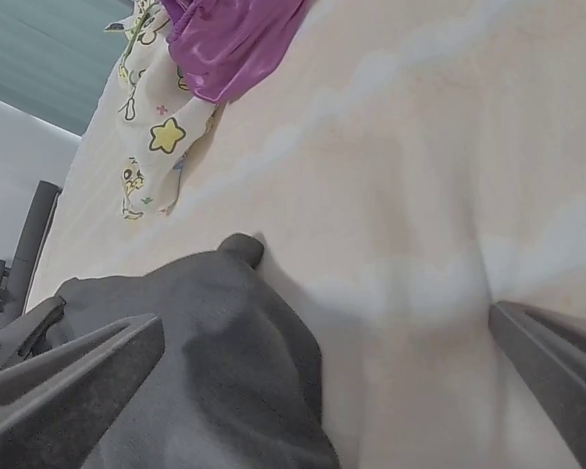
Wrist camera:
1. Measure how far the spot at x=522, y=367 and the spot at x=333, y=33 are from each other.
A. 4.0 cm
B. 2.1 cm
C. 15.6 cm
D. 7.9 cm
C. 15.6 cm
2. which one closer to camera, the spot at x=333, y=33 or the spot at x=36, y=135?
A. the spot at x=333, y=33
B. the spot at x=36, y=135
A. the spot at x=333, y=33
3. Work out how far the spot at x=572, y=128 is from the camera's viewpoint.
A. 3.2 cm
B. 6.7 cm
B. 6.7 cm
4. In three-dimensional space, how far apart are the spot at x=371, y=301 and the spot at x=572, y=128?
A. 10.3 cm
B. 7.1 cm
B. 7.1 cm
5. i need the depth for the spot at x=371, y=301
A. 10.5 cm
B. 22.7 cm
A. 10.5 cm
6. Which is the closer of the two, the spot at x=567, y=292 or the spot at x=395, y=23?
A. the spot at x=395, y=23
B. the spot at x=567, y=292
B. the spot at x=567, y=292
7. camera to the spot at x=522, y=367 distance pls
A. 11.7 cm
B. 20.4 cm
C. 6.7 cm
D. 3.8 cm
C. 6.7 cm
